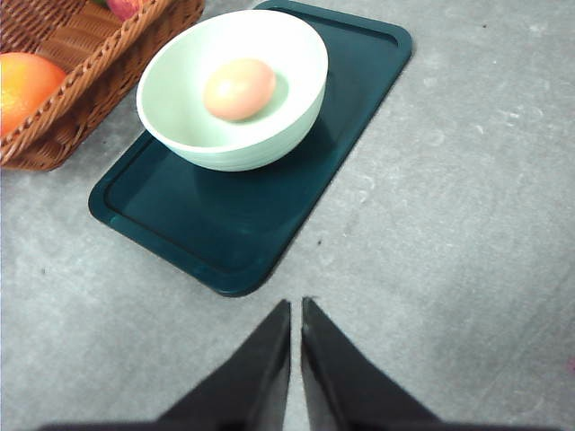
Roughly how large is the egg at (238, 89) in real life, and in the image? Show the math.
Real span: about 5.4 cm
Endpoints: (214, 114), (264, 63)
Apparent span = sqrt((264 - 214)^2 + (114 - 63)^2) = 71 px
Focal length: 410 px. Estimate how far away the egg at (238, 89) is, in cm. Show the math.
Depth = focal length * real span / apparent span = 410 * 5.4 / 71 = 31.2 cm
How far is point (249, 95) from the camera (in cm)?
29.6
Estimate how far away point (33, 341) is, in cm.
27.4
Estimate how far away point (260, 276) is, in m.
0.262
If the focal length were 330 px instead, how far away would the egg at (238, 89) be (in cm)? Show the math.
Depth = focal length * real span / apparent span = 330 * 5.4 / 71 = 25.1 cm
